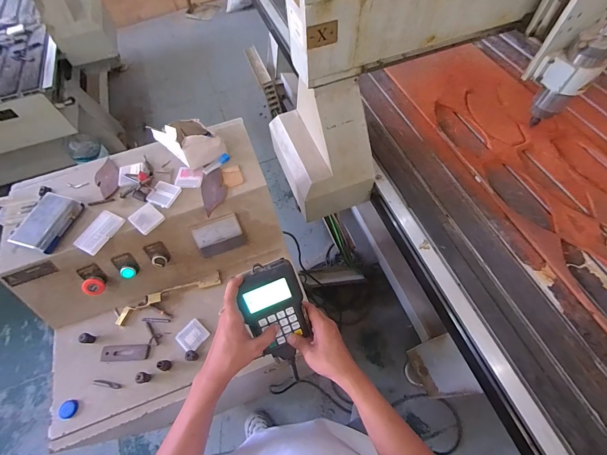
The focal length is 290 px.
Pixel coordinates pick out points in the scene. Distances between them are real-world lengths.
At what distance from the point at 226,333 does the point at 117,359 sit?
338 millimetres

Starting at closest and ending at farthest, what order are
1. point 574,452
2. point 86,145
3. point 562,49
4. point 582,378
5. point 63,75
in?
point 574,452
point 582,378
point 562,49
point 63,75
point 86,145

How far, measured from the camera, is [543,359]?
0.727 m

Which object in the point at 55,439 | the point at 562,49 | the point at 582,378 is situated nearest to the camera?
the point at 55,439

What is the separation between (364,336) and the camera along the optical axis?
4.975 ft

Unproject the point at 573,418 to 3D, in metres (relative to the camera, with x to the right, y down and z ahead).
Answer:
(0.617, 0.437, 0.666)

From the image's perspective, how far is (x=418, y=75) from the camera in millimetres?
1255

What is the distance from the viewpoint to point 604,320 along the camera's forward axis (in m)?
0.760

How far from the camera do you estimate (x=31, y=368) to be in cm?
151.1

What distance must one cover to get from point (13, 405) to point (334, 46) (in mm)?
2139

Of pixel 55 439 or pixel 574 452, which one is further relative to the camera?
pixel 574 452

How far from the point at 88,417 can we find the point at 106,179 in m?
0.488

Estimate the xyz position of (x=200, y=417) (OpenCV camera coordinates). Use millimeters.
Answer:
(-148, 273, 417)

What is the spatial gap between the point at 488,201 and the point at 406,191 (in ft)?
0.862

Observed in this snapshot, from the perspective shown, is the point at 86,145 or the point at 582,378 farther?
the point at 86,145

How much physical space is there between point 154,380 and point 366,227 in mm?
1107

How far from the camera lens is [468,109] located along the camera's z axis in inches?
45.49

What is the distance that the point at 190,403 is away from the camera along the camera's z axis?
1.392ft

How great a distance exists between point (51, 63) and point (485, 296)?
7.645 ft

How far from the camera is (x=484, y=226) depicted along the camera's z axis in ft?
3.038

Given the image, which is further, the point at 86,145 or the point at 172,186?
the point at 86,145

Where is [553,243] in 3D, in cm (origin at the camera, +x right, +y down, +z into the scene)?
(73.2, 4.6, 85.1)

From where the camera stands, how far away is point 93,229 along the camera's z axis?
1.917 ft
